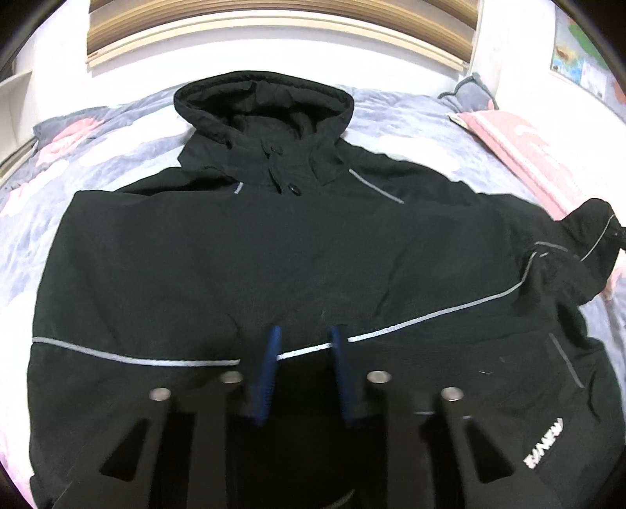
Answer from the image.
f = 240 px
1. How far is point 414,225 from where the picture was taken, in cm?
Point 414,225 sits about 20.5 centimetres away.
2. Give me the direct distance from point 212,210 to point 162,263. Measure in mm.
The distance is about 60 millimetres.
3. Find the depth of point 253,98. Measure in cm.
The camera is 31.5 centimetres from point 253,98.
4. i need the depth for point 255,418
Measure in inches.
Looks like 2.5 inches.
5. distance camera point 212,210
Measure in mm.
181 millimetres.
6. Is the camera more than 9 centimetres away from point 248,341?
Yes.
